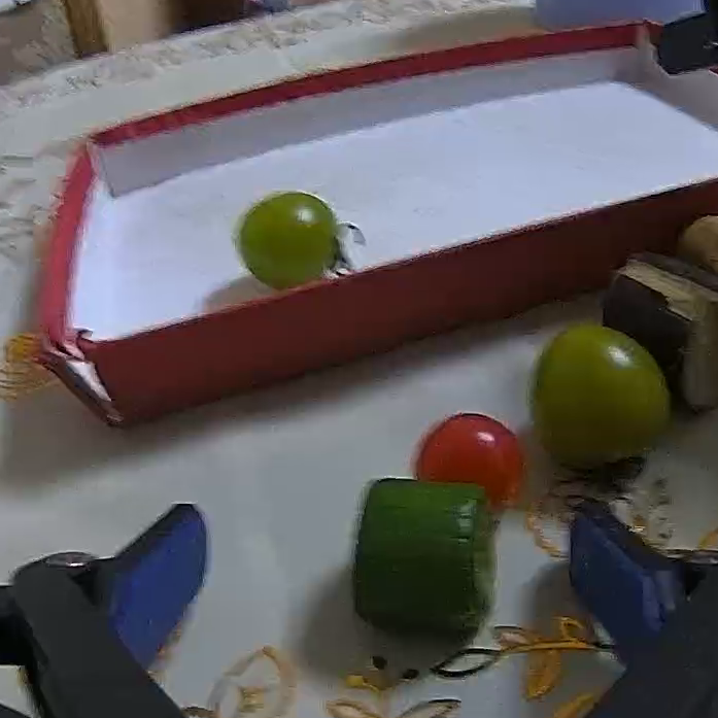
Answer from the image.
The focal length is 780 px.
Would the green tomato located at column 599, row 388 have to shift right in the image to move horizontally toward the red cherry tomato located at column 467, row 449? no
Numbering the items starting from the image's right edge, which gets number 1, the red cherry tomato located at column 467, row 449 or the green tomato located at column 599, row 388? the green tomato
